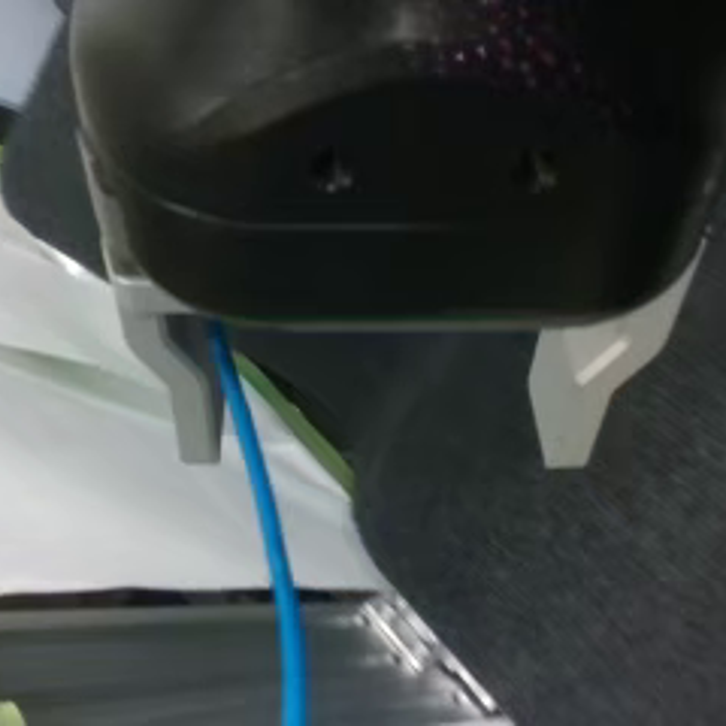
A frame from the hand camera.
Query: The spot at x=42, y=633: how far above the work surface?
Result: About 0.000 m.
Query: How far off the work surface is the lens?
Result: About 0.218 m.
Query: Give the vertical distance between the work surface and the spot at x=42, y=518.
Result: About 0.000 m.
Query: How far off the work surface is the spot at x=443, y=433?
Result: About 0.104 m.
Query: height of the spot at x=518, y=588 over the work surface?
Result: About 0.069 m.
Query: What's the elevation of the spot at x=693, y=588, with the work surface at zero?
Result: About 0.134 m.
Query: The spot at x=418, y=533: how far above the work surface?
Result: About 0.049 m.
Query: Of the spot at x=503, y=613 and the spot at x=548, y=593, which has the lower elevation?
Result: The spot at x=503, y=613.
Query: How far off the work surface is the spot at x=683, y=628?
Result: About 0.114 m.
